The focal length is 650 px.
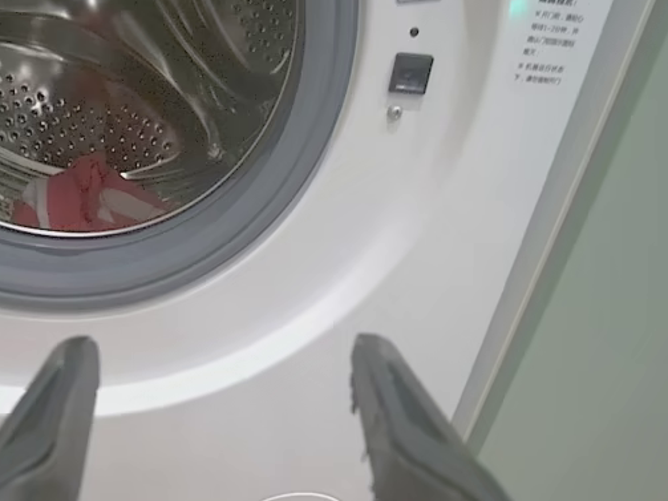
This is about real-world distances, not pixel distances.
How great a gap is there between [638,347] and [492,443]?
137mm

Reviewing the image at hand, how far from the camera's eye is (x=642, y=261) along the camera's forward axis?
1.603 ft

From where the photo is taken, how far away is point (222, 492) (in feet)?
1.706

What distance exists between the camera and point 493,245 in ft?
1.447

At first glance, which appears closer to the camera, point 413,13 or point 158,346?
point 413,13

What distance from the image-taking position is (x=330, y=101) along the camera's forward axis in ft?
1.248

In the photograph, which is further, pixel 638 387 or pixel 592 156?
pixel 638 387

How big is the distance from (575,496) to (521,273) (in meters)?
0.286

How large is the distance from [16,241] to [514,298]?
353 mm

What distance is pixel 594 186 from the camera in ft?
1.460

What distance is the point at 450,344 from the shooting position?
1.580ft

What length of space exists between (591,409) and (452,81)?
1.072 feet

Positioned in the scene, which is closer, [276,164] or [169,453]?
[276,164]

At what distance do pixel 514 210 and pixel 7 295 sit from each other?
0.330 metres

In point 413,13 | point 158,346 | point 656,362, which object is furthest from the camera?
point 656,362

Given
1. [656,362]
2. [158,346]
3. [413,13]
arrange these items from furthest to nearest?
1. [656,362]
2. [158,346]
3. [413,13]

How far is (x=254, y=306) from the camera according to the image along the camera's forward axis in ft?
1.468

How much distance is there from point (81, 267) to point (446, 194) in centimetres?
23.9

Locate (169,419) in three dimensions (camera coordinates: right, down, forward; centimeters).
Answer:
(-12.1, 12.4, 46.5)

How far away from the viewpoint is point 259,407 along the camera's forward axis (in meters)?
0.476

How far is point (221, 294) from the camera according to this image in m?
0.439

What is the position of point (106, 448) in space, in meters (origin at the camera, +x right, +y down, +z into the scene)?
(-0.171, 0.149, 0.467)

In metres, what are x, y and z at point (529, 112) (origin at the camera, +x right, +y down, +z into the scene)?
(0.110, -0.079, 0.393)
